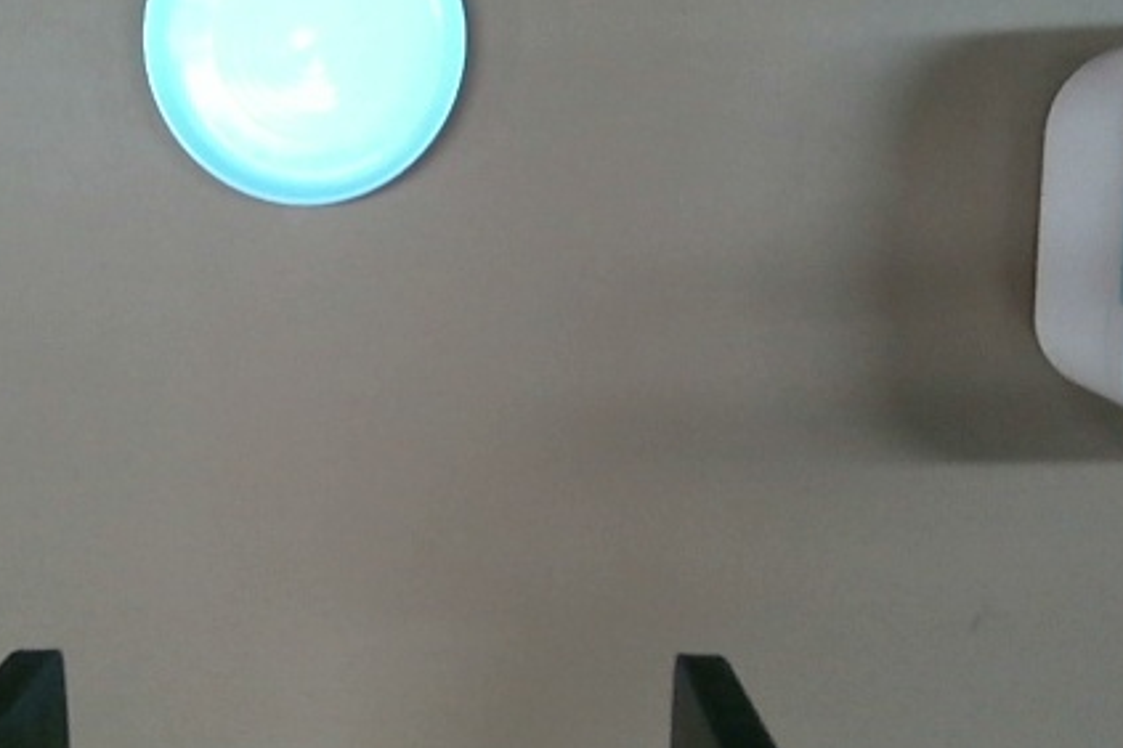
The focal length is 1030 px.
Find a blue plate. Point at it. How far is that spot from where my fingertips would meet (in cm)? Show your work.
Where the fingertips would meet: at (368, 713), depth ≈ 16.4 cm
Blue plate: at (303, 22), depth ≈ 59.7 cm
Forward = object depth − fingertip depth = 59.7 − 16.4 = 43.3 cm
Right of the fingertips ≈ -6.5 cm
Down from the fingertips ≈ -23.8 cm
Distance = √(forward² + right² + down²) = √(43.3² + (-6.5)² + (-23.8)²) = 49.8 cm
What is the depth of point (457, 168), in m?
0.614
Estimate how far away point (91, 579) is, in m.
0.663
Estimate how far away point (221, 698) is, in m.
0.672
